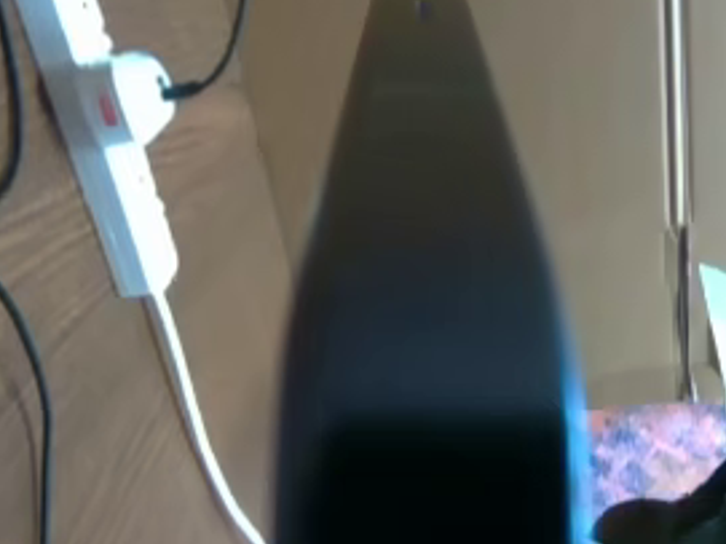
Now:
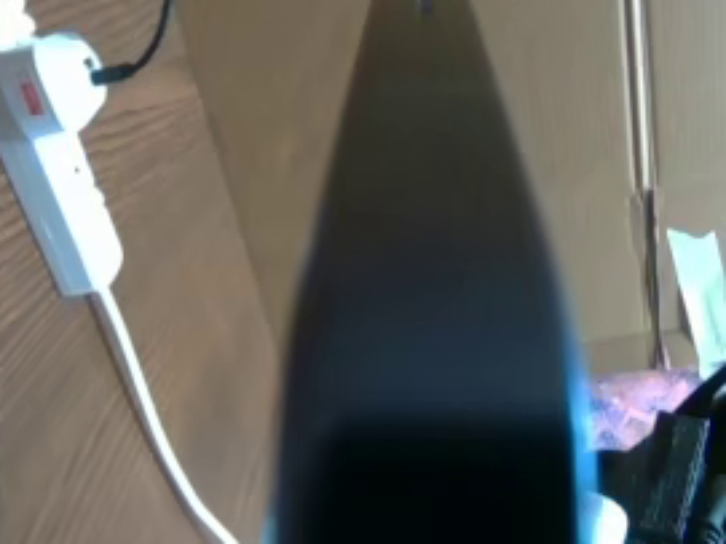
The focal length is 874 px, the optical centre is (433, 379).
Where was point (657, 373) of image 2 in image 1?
[685, 406]
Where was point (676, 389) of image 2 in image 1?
[703, 423]
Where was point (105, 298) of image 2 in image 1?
[158, 302]
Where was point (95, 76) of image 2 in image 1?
[164, 92]
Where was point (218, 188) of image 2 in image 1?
[266, 207]
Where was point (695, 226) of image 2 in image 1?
out of view
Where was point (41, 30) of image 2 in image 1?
[117, 49]
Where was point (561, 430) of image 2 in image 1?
on the gripper
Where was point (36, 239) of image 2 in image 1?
[100, 243]
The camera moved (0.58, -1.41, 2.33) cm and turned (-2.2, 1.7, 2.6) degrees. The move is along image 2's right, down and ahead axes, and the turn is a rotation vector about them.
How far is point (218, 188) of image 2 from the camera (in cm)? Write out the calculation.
Match in image 1: (266, 207)
Lens distortion: small
Corrected for the turn = (266, 207) rotated by (2.2, -1.7, -2.6) degrees = (229, 179)
Shift in x = 229 − 218 = 11 px
Pixels from centre = 229 − 433 = -204 px
Depth = (focal length × move right − pixels from centre × move ahead) / shift = (874 × 0.58 − (-204) × 2.33) / 11 = (506.92 − (-475.32)) / 11 = 982.24 / 11 = 89.3 cm
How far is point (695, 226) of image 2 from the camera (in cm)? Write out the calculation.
Match in image 1: out of view, so can't triangulate
Depth ≈ 94.2 cm
